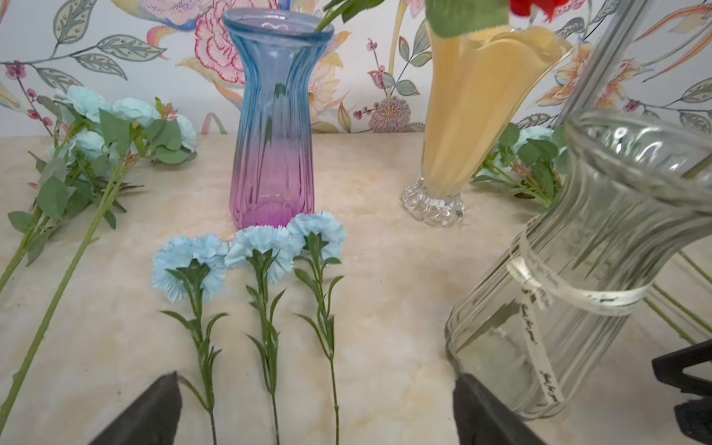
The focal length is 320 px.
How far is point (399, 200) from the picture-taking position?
0.50 meters

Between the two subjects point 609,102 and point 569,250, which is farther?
point 609,102

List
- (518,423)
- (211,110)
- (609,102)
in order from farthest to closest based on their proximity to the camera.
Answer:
(609,102), (211,110), (518,423)

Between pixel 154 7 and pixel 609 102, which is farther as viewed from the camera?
pixel 609 102

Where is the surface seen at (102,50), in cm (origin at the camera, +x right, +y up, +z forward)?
(-37.2, 23.6, 41.7)

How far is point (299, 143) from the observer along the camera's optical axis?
322 millimetres

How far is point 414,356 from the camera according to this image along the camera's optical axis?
1.018 ft

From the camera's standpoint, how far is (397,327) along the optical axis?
12.97 inches

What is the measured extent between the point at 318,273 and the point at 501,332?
165 mm

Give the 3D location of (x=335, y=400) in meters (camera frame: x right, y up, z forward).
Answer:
(-0.019, -0.134, 0.259)

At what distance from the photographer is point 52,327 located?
0.25 m

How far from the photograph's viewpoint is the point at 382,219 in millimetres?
453

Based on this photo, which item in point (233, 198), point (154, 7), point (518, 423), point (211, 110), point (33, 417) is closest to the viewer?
point (518, 423)

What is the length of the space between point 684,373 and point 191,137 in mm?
576

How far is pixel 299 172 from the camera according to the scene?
338 millimetres

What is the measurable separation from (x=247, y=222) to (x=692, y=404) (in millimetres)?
358

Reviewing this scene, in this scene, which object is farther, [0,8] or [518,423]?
[0,8]

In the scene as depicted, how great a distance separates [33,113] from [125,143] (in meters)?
0.24

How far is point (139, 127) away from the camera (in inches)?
15.25

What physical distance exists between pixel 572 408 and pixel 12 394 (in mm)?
440

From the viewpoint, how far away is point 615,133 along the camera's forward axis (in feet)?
0.70

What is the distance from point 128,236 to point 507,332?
390 mm

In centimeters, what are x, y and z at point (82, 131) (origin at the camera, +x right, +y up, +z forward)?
(-35.7, 11.1, 36.9)
